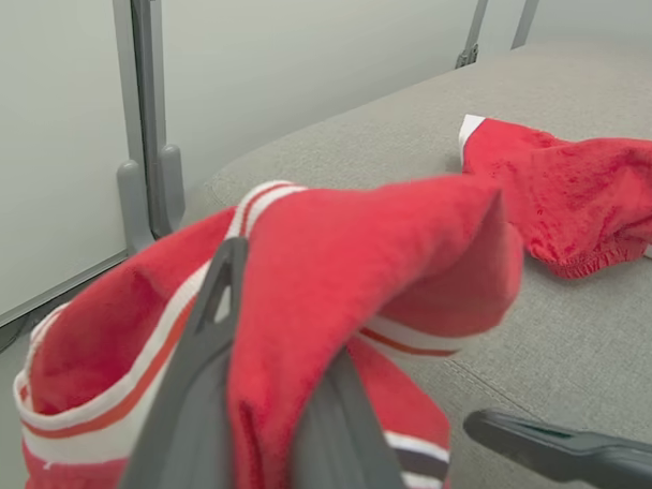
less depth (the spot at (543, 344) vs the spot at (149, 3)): the spot at (543, 344)
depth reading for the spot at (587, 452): 15.0 cm
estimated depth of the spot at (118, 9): 64.2 cm
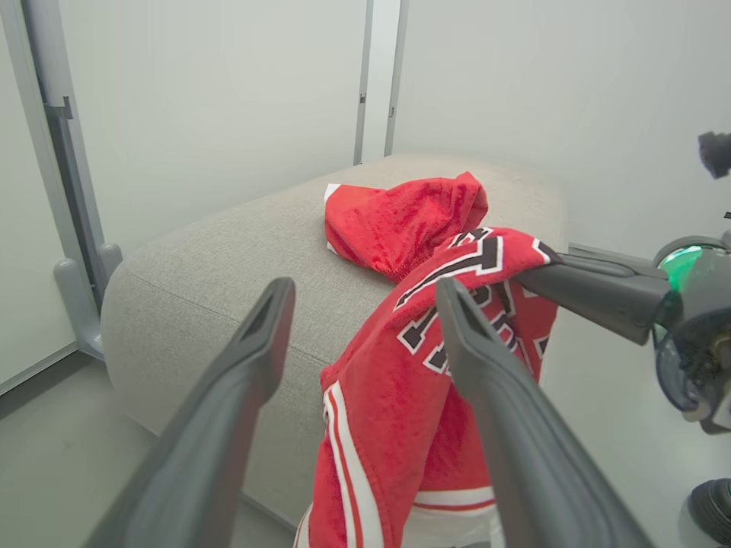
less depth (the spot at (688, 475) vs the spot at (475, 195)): the spot at (475, 195)
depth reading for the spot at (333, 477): 17.5 cm
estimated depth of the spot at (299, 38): 102.3 cm
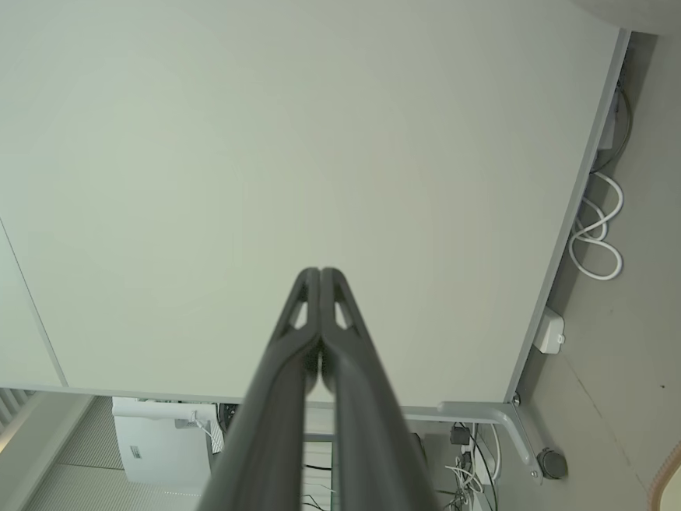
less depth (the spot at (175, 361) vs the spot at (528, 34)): the spot at (528, 34)
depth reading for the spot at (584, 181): 71.4 cm
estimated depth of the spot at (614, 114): 68.5 cm
